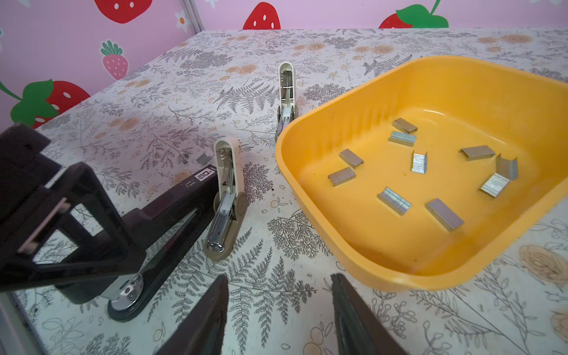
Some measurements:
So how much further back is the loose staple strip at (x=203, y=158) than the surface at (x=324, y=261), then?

0.113 meters

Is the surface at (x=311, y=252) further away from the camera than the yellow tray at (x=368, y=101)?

no

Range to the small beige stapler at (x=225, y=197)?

0.211 meters

